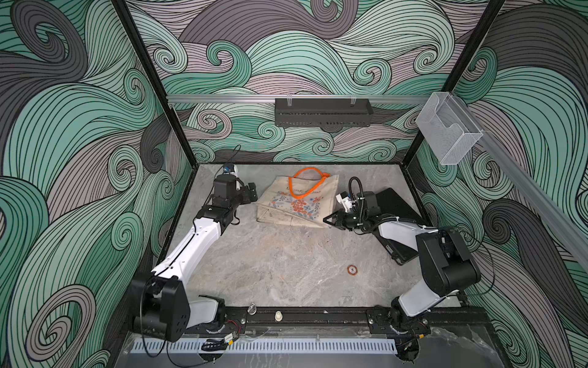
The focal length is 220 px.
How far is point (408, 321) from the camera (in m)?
0.630
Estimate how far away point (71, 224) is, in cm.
57.6
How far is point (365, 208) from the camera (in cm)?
75.2
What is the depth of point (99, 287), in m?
0.663
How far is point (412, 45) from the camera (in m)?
0.834
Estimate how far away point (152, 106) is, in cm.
91.6
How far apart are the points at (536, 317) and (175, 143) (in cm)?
144.6
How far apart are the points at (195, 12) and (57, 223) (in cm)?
75.1
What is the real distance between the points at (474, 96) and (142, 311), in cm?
117.2
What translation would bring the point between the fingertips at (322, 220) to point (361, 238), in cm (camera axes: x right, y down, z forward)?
17.3, 8.5, 4.5
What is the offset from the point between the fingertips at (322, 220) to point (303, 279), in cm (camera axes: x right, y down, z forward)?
-8.5, 21.2, -6.2
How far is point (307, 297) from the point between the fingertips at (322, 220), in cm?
28.7
